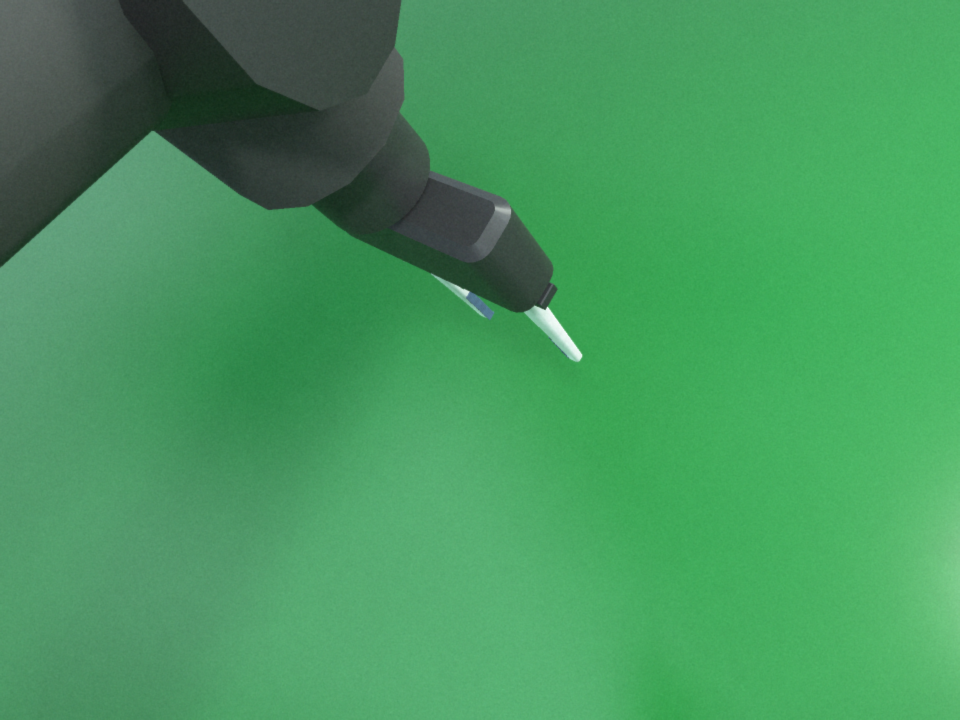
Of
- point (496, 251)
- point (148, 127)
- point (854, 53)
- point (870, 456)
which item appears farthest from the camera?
point (854, 53)

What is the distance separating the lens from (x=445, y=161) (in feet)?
3.191

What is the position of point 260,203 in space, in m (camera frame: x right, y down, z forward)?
(-0.066, -0.047, 0.216)

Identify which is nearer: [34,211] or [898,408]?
[34,211]

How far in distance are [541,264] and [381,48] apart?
0.110 meters

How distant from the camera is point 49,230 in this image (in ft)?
4.023

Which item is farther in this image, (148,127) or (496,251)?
(496,251)

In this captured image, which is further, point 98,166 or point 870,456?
point 870,456

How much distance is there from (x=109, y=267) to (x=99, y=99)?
42.62 inches

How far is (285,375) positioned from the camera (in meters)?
0.819

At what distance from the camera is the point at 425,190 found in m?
0.252

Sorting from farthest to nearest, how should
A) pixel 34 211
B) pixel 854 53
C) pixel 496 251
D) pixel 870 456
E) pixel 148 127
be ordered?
pixel 854 53, pixel 870 456, pixel 496 251, pixel 148 127, pixel 34 211

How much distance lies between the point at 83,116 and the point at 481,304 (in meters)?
0.281

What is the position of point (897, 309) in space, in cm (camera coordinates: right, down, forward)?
(35.8, -4.3, 62.1)

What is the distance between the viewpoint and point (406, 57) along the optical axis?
1189mm

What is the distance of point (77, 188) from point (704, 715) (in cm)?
49.5

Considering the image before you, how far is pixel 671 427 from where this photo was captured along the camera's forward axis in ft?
2.041

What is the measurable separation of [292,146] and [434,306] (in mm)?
617

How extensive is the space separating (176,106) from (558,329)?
0.695 ft

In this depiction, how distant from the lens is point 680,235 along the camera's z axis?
0.754m

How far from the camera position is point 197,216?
109.6 cm

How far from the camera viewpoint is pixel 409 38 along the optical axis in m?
1.227

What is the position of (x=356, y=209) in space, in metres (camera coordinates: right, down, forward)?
(-0.041, -0.049, 0.238)
